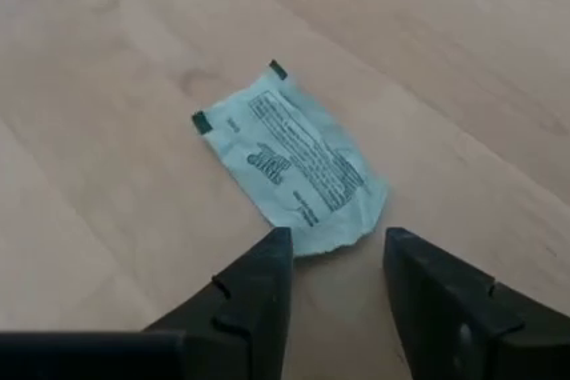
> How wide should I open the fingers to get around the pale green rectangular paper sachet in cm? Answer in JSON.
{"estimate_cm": 3.4}
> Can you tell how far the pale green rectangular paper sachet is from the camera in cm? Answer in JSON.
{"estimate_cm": 12.1}
